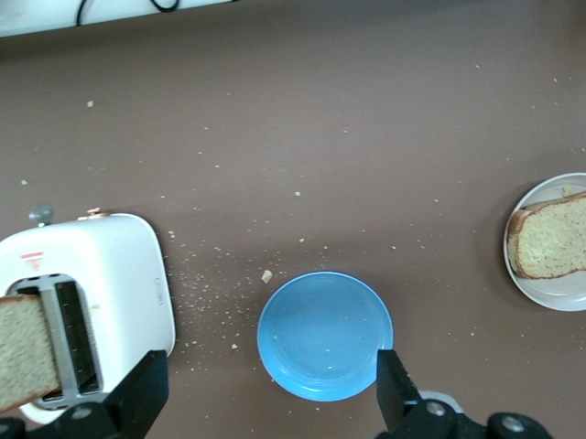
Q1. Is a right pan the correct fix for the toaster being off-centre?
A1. No.

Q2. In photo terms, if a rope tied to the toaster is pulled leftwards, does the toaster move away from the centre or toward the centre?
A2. Away from the centre.

